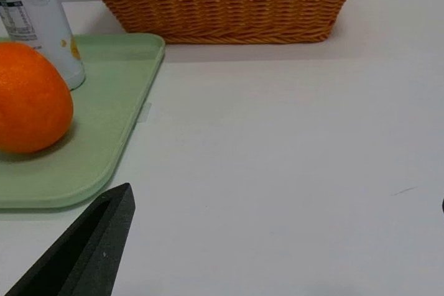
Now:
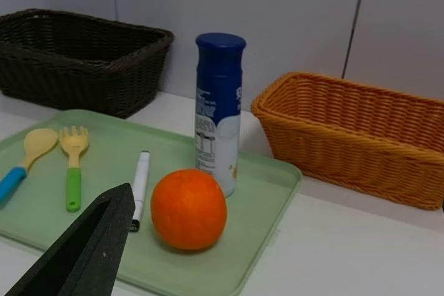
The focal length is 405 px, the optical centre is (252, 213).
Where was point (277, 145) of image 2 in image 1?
[121, 12]
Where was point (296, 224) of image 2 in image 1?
[170, 92]
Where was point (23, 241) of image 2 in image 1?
out of view
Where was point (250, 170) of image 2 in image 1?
[101, 52]
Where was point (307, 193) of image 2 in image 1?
[175, 60]
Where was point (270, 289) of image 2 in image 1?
[150, 163]
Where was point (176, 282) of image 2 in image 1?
[28, 190]
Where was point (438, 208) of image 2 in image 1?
[325, 37]
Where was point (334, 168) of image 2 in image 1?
[199, 22]
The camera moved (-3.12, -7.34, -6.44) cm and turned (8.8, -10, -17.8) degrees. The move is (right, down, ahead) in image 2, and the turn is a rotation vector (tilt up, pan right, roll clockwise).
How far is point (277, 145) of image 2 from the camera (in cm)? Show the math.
Match in image 1: (121, 12)
Lens distortion: small
With the camera's turn undone = (121, 12) rotated by (-8.8, 10, 17.8) degrees = (252, 71)
Disparity in y = 71 - 145 = -74 px
Pixels from centre = 71 - 213 = -142 px
Depth = (focal length × move down - pixels from centre × move ahead) / disparity = (405 × (-7.34) - (-142) × (-6.44)) / (-74) = (-2972.7 - 914.48) / (-74) = -3887.18 / (-74) = 52.5 cm
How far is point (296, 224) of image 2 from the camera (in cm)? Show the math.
Match in image 1: (170, 92)
Lens distortion: small
With the camera's turn undone = (170, 92) rotated by (-8.8, 10, 17.8) degrees = (272, 150)
Disparity in y = 150 - 224 = -74 px
Pixels from centre = 150 - 213 = -63 px
Depth = (focal length × move down - pixels from centre × move ahead) / disparity = (405 × (-7.34) - (-63) × (-6.44)) / (-74) = (-2972.7 - 405.72) / (-74) = -3378.42 / (-74) = 45.7 cm
